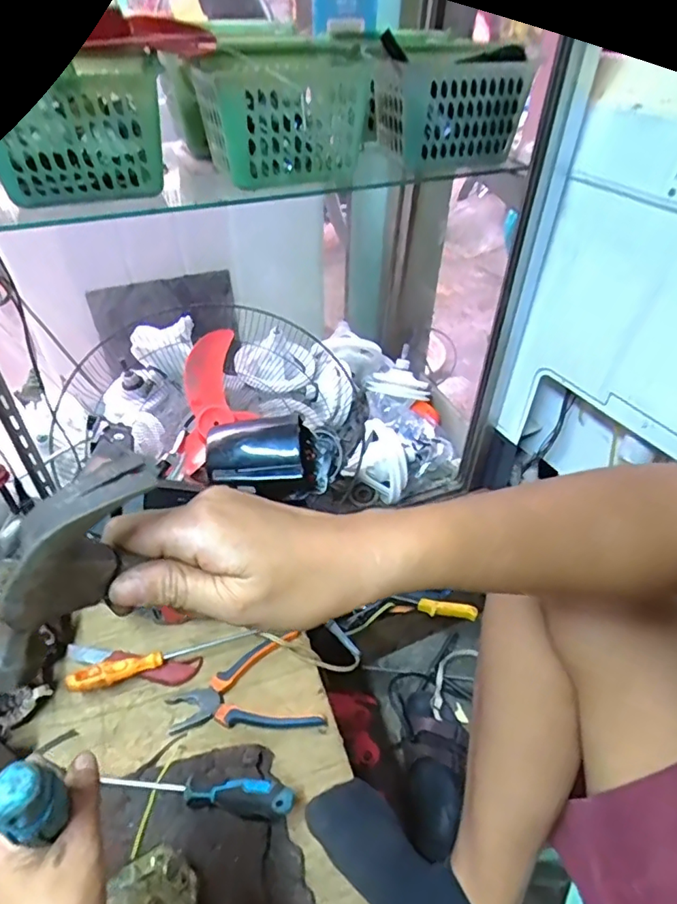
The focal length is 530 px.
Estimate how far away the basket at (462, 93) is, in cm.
70.4
